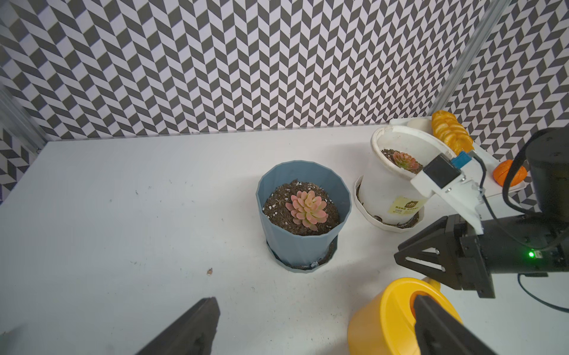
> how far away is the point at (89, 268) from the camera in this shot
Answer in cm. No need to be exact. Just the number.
31
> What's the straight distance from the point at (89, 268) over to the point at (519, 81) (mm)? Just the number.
1092
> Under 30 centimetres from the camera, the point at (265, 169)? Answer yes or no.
No.
